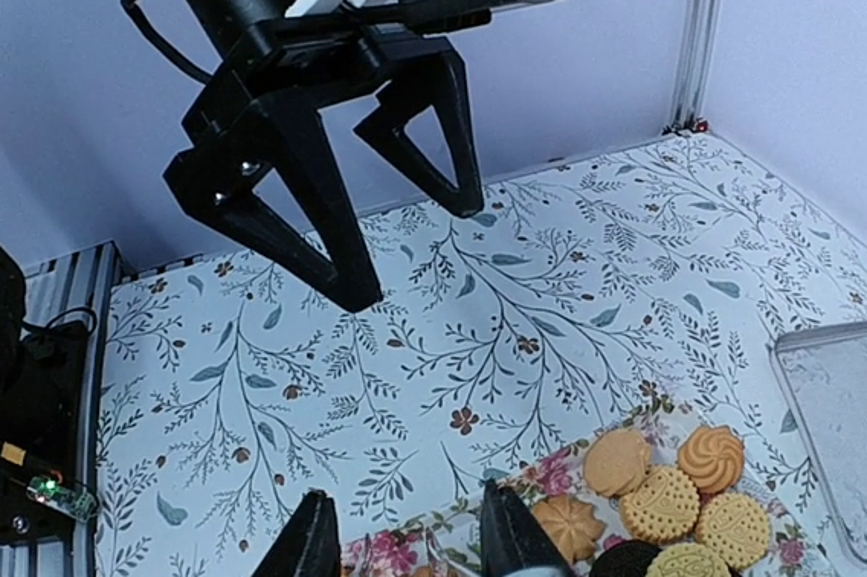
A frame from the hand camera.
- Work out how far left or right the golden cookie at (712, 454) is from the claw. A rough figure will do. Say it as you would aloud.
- right: seventeen centimetres
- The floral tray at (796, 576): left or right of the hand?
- right
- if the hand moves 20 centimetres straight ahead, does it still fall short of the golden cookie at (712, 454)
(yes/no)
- no
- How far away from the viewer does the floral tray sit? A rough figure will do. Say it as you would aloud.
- nineteen centimetres
